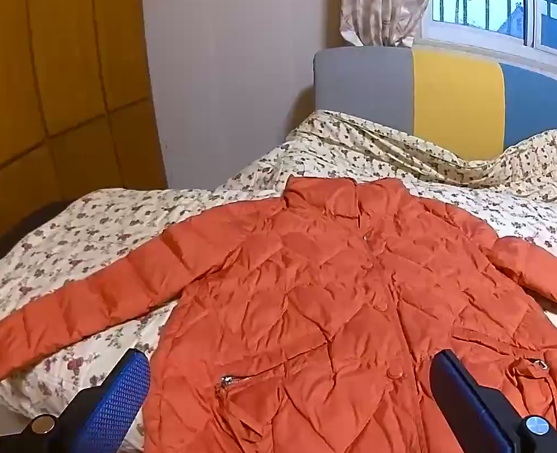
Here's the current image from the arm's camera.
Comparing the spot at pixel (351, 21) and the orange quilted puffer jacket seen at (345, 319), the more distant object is the spot at pixel (351, 21).
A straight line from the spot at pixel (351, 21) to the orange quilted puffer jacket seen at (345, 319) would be 133.8 cm long.
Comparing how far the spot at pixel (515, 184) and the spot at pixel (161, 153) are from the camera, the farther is the spot at pixel (161, 153).
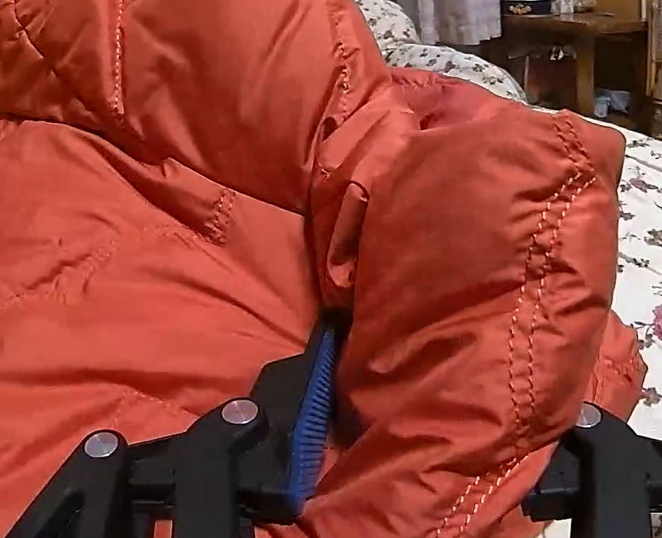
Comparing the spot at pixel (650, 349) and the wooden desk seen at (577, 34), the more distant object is the wooden desk seen at (577, 34).
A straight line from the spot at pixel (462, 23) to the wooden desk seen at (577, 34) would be 40.5 cm long.
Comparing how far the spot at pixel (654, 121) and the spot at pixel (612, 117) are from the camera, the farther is the spot at pixel (612, 117).
